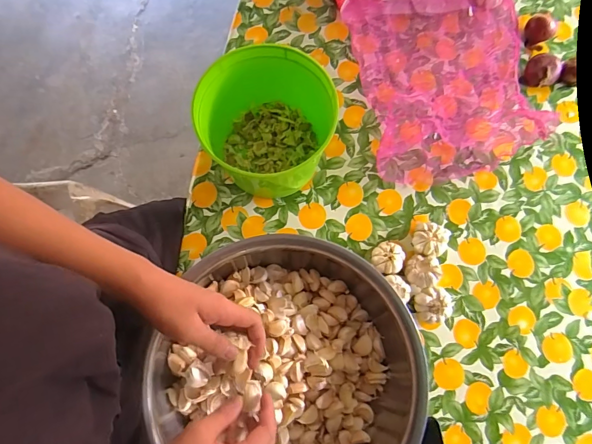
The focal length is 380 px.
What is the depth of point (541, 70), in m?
0.727
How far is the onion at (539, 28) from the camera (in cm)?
77.0
